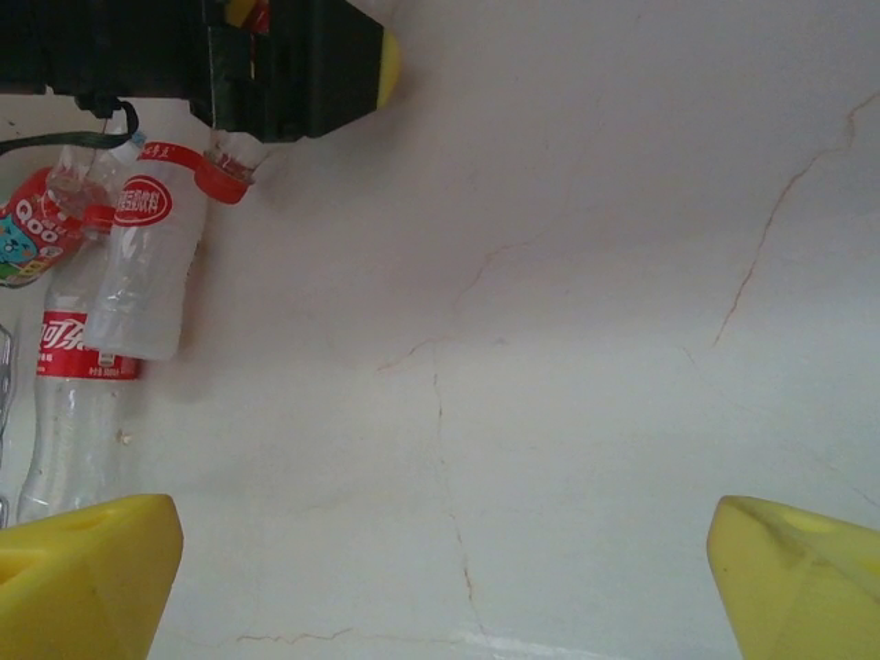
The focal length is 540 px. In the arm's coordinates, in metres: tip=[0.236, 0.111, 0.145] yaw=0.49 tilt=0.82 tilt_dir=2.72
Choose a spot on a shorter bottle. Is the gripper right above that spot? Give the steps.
Shorter bottle: pixel (138, 296)
Spot straight below the gripper: (639, 463)
Offset right in the picture: about -0.284 m
Offset up in the picture: about 0.089 m
Picture right, in the arm's axes = (cos(yaw), sin(yaw)) = (cos(0.49), sin(0.49)) = (0.882, 0.471)
Picture up, in the arm's axes = (-sin(yaw), cos(yaw)) = (-0.471, 0.882)
Move = offset right * picture right + offset up * picture up = -0.284 * (0.882, 0.471) + 0.089 * (-0.471, 0.882) = (-0.292, -0.055) m
New position = tip + move = (0.236, 0.111) + (-0.292, -0.055) = (-0.056, 0.056) m
Length of the move = sqrt((-0.292)^2 + (-0.055)^2) = 0.297 m
Lined up (within 0.02 m)? 0.297 >= 0.02, so no
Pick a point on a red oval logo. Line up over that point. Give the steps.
Red oval logo: pixel (143, 201)
Spot straight below the gripper: (639, 463)
Offset right in the picture: about -0.285 m
Offset up in the picture: about 0.151 m
Picture right, in the arm's axes = (cos(yaw), sin(yaw)) = (cos(0.49), sin(0.49)) = (0.882, 0.471)
Picture up, in the arm's axes = (-sin(yaw), cos(yaw)) = (-0.471, 0.882)
Move = offset right * picture right + offset up * picture up = -0.285 * (0.882, 0.471) + 0.151 * (-0.471, 0.882) = (-0.322, -0.001) m
New position = tip + move = (0.236, 0.111) + (-0.322, -0.001) = (-0.086, 0.110) m
Length of the move = sqrt((-0.322)^2 + (-0.001)^2) = 0.322 m
Lined up before moving (within 0.02 m)? 0.322 >= 0.02, so no
